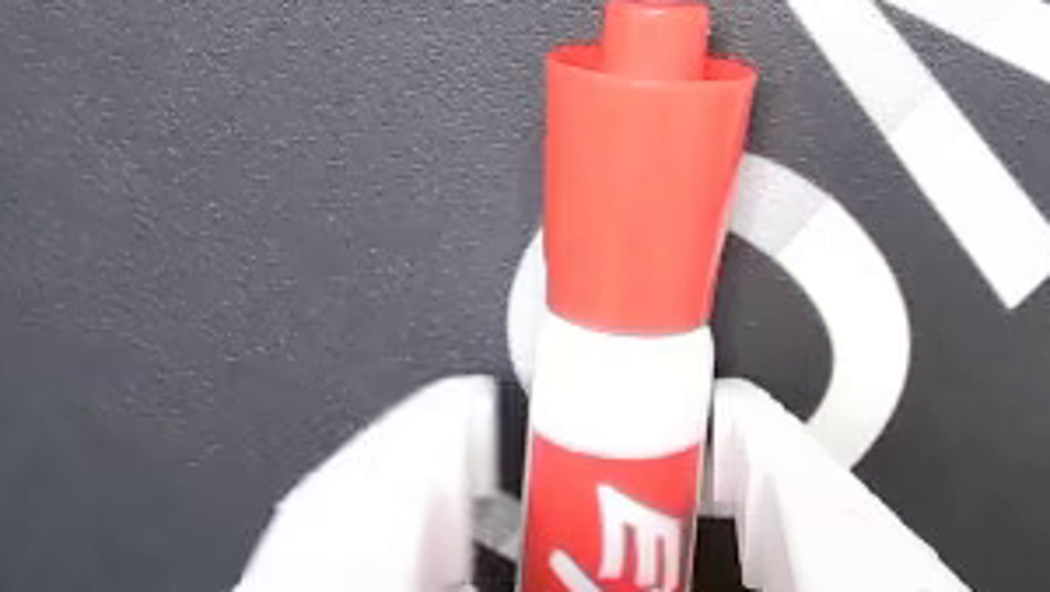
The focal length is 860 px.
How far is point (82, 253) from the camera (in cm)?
11.7
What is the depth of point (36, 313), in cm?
12.0
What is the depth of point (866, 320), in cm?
10.8
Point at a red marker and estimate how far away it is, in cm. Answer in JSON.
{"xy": [645, 113], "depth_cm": 9.0}
